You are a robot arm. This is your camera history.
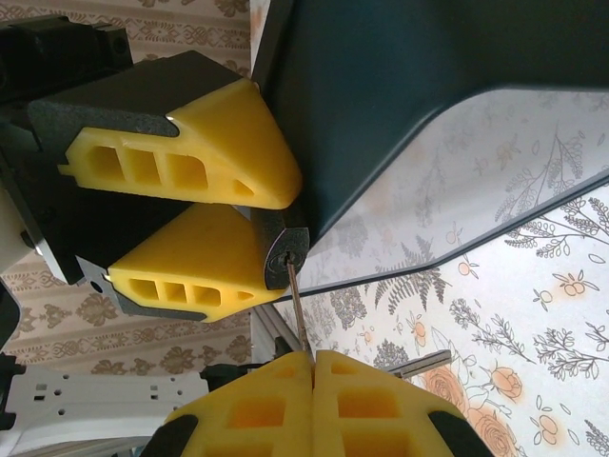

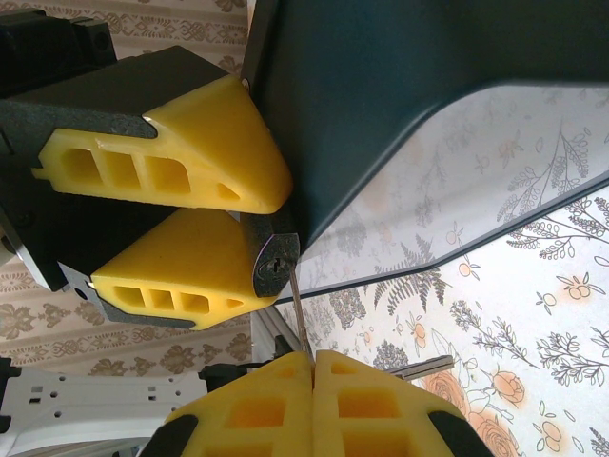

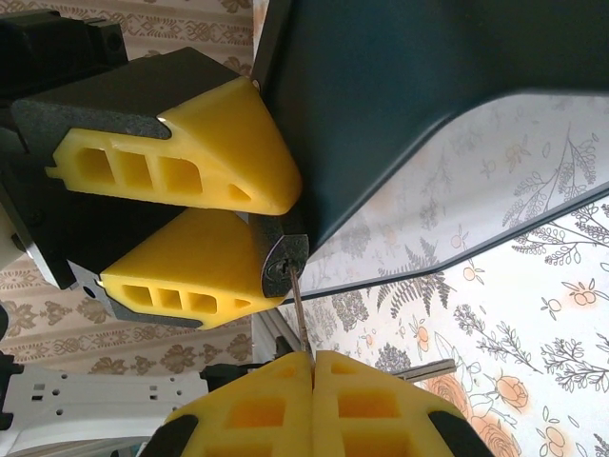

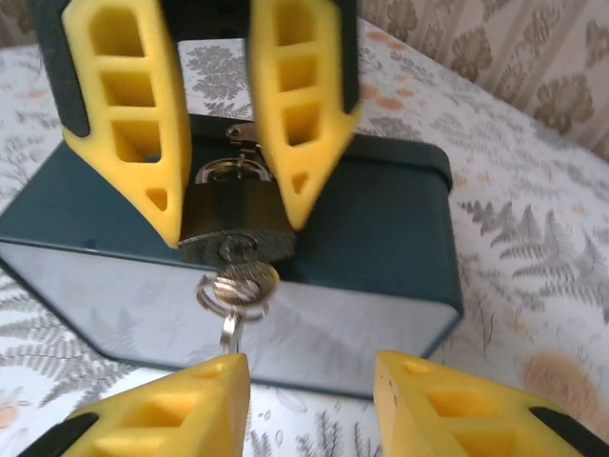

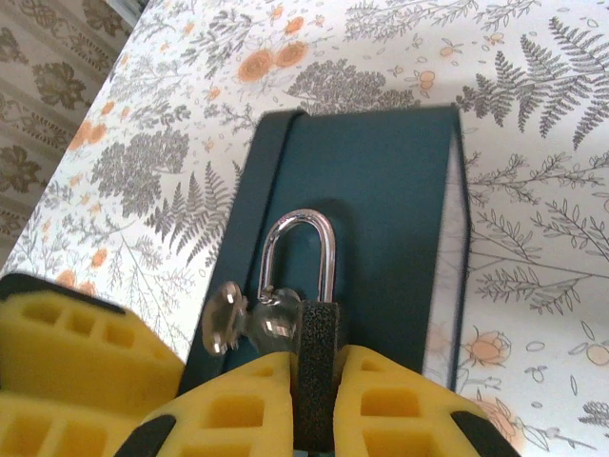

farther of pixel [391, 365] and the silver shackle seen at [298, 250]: The silver shackle seen at [298, 250]
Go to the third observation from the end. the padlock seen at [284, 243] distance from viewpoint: 10 cm
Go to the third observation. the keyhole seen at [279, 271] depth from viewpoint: 11 cm
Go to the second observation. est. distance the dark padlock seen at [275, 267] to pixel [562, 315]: 14 cm
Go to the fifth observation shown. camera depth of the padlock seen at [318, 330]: 8 cm
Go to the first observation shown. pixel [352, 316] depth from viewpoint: 37 cm
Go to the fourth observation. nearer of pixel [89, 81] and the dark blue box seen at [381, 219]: Pixel [89, 81]
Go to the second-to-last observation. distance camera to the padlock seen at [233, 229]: 10 cm
